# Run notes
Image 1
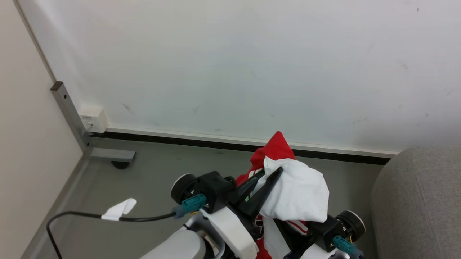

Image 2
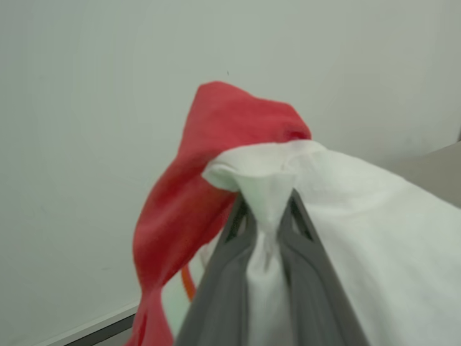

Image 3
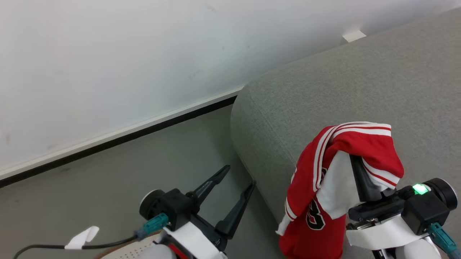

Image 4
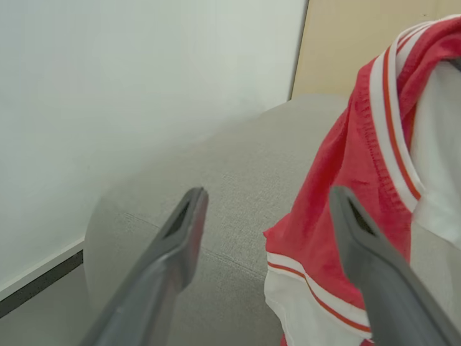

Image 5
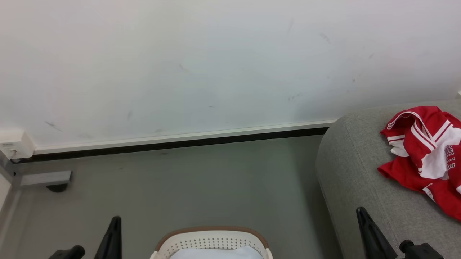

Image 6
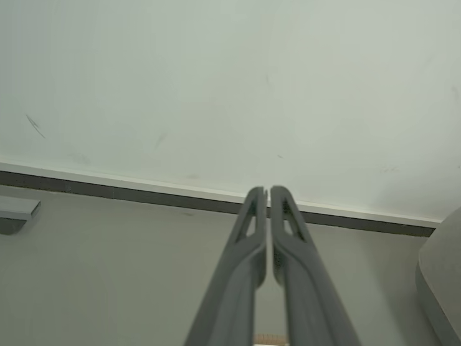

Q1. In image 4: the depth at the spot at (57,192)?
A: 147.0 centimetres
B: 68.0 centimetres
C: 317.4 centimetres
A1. B

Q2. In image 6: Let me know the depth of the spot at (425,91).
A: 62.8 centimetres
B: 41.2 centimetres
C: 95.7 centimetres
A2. A

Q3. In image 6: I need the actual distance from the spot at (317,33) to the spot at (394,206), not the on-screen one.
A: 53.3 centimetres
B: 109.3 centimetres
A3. A

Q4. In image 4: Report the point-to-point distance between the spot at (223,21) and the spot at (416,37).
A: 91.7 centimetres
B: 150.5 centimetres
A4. A

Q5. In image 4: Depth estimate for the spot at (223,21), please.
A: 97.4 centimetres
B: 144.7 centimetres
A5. A

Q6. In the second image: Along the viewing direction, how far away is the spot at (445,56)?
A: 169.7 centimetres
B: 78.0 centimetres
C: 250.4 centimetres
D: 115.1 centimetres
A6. D

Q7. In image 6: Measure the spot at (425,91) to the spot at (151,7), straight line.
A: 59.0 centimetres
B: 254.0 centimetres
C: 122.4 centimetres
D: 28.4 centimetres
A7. A

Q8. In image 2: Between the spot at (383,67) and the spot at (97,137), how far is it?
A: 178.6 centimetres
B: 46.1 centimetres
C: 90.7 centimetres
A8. C

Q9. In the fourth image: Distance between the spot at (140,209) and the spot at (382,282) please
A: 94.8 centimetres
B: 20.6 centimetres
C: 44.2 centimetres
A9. C

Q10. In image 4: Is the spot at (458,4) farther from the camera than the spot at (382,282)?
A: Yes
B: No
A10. A

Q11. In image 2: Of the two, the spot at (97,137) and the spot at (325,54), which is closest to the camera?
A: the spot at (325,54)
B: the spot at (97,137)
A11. B

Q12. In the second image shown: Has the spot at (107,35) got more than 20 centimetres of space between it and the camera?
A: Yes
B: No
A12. A

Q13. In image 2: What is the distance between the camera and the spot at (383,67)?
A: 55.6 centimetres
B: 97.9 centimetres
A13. B

